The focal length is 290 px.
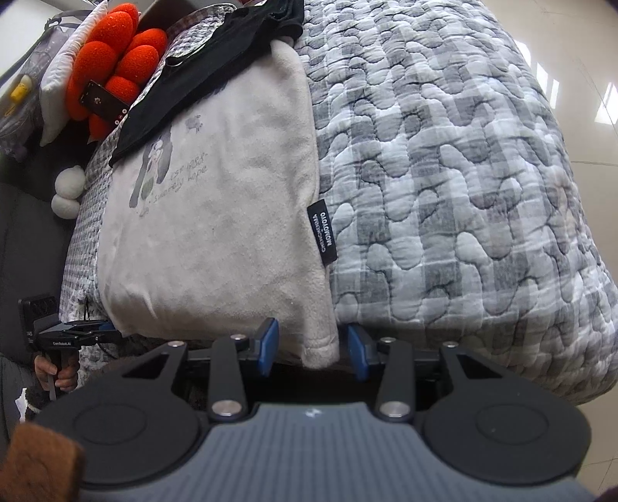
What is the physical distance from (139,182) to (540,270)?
42.1cm

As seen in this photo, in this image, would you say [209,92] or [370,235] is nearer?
[370,235]

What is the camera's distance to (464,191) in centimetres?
12.7

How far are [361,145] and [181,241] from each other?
0.18 meters

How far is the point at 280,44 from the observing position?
0.703ft

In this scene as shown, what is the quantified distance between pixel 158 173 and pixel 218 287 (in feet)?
0.63

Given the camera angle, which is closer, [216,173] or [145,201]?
[216,173]

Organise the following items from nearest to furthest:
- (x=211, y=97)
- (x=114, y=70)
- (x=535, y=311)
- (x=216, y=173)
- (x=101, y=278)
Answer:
(x=535, y=311), (x=216, y=173), (x=211, y=97), (x=101, y=278), (x=114, y=70)

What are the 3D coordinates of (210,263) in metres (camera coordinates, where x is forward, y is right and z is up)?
(0.214, -0.078, -0.006)

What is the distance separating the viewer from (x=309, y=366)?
14.8 centimetres

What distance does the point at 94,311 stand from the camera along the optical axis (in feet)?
1.42

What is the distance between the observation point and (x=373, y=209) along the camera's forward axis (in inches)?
5.98

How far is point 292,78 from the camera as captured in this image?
0.656ft

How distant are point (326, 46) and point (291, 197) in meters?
0.15

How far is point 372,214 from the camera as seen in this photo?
0.498ft

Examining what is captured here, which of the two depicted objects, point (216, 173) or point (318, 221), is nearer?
point (318, 221)

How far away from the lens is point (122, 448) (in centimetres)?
3.7

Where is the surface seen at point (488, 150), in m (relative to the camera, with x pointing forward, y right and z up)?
(0.124, 0.094, 0.056)

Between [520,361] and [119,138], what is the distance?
601 millimetres

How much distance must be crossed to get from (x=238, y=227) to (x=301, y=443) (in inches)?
6.86

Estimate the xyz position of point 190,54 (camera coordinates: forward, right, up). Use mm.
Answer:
(374, -208, 348)

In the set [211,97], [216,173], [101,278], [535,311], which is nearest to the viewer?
[535,311]

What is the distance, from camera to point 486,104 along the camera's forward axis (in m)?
0.13
